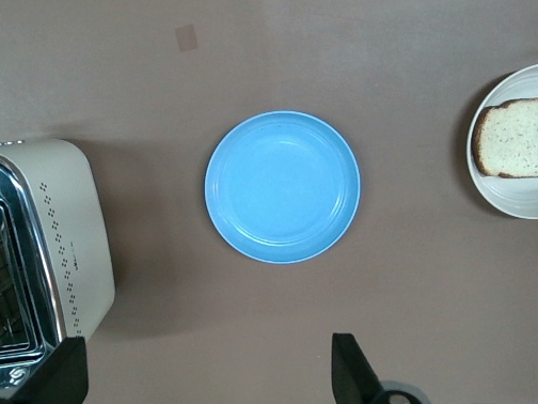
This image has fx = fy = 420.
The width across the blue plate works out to 0.20 metres.
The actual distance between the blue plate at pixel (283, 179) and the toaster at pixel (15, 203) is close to 0.31 metres.
